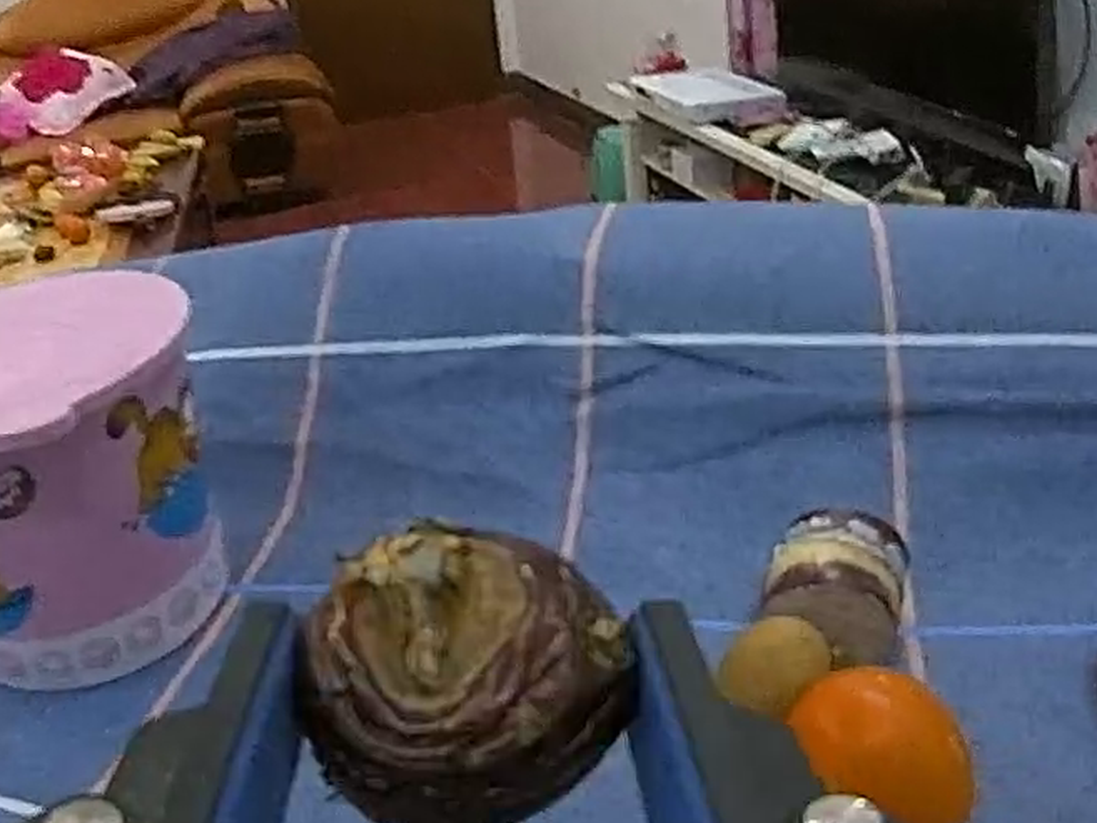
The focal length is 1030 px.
**How far should the jaws open to grab the dark brown wrinkled fruit seen at column 466, row 681? Tell me briefly.**
About 3.6 cm across.

**Camera-to-pink mug range? Answer in a sentence.**
The depth is 20.6 cm.

**Estimate the distance that separates the small yellow fruit seen at column 772, row 660 and the dark brown wrinkled fruit seen at column 466, row 681. Answer in a sentence.**
The distance is about 11.7 cm.

